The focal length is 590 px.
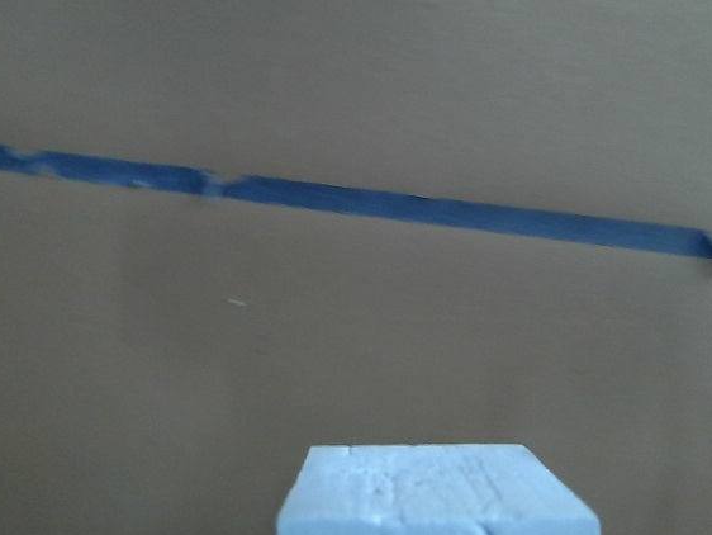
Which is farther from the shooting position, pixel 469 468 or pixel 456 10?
pixel 456 10

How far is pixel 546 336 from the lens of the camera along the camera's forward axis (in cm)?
20.6

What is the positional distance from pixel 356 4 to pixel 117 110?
9.8 cm

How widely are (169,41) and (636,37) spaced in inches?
6.71

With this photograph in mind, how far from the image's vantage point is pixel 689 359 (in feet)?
0.654

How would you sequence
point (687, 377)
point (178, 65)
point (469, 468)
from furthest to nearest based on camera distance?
point (178, 65) → point (687, 377) → point (469, 468)

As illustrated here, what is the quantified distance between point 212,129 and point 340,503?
0.524 feet

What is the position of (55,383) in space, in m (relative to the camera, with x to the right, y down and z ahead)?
(-0.112, 0.043, 0.223)

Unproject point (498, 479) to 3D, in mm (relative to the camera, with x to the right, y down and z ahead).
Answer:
(27, 40, 109)

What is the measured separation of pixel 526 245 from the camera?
0.681ft

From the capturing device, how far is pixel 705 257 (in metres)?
0.200

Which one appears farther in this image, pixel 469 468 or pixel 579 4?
pixel 579 4

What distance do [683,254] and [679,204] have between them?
17 mm

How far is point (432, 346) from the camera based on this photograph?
210 millimetres

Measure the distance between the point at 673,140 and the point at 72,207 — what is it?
0.220 m

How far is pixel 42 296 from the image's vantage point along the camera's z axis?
22.4 cm

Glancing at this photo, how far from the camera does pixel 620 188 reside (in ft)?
0.667

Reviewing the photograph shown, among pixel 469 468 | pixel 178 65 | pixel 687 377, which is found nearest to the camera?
pixel 469 468

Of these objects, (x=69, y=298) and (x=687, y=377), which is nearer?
(x=687, y=377)

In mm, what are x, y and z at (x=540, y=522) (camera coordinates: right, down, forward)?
(29, 41, 93)

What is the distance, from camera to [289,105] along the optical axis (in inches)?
8.55

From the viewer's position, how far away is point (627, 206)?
0.666 feet
